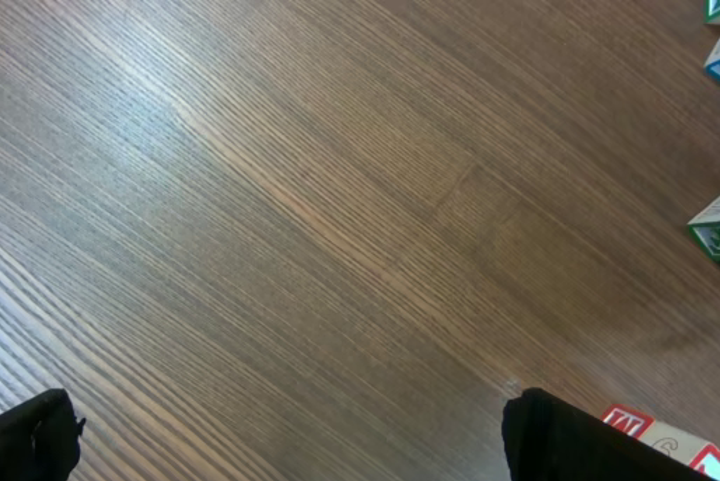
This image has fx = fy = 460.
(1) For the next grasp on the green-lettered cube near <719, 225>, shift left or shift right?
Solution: right
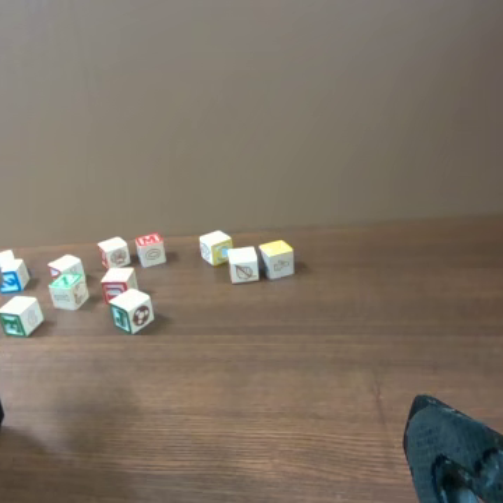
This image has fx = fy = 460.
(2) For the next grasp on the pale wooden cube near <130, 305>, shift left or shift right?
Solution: left
